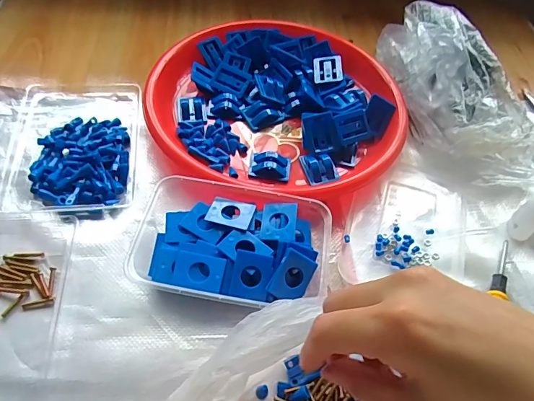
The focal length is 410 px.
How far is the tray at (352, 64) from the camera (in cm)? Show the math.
Edge pixels: (146, 80), (408, 130)
Physical span ≈ 32.2 cm
Apparent span = √((408 − 146)² + (130 − 80)²) = 267 px
Depth = focal length × physical span ÷ apparent span = 410 × 32.2 ÷ 267 = 49.4 cm
